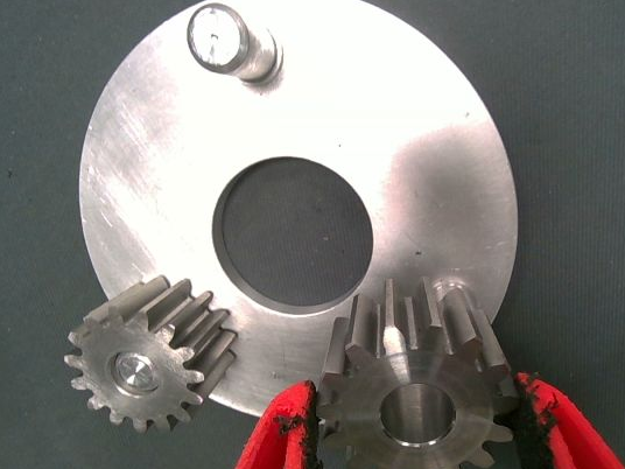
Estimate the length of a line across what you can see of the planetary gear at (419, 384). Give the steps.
True span ≈ 3.9 cm
Endpoints: (323, 367), (518, 402)
Span in the image = √((518 - 323)² + (402 - 367)²) = 198 px
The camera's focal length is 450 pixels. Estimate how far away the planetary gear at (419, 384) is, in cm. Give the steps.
Depth = focal length · true span / span in the image = 450 · 3.9 / 198 = 8.9 cm
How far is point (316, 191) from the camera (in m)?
0.137
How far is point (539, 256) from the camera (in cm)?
14.0
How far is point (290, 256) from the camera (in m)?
0.145
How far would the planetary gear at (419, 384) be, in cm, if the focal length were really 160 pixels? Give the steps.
Depth = focal length · true span / span in the image = 160 · 3.9 / 198 = 3.2 cm
